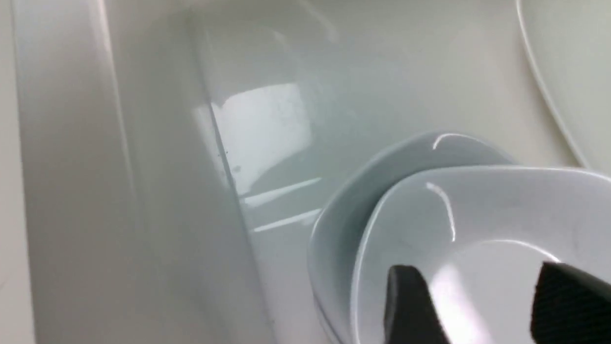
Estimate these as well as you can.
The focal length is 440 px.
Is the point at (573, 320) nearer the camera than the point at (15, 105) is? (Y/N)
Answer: Y.
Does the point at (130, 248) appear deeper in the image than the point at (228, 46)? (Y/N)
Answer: N.
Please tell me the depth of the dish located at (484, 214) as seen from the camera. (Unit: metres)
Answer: 0.214
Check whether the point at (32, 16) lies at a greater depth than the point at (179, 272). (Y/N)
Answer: Y.
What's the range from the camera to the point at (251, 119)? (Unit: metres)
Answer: 0.275
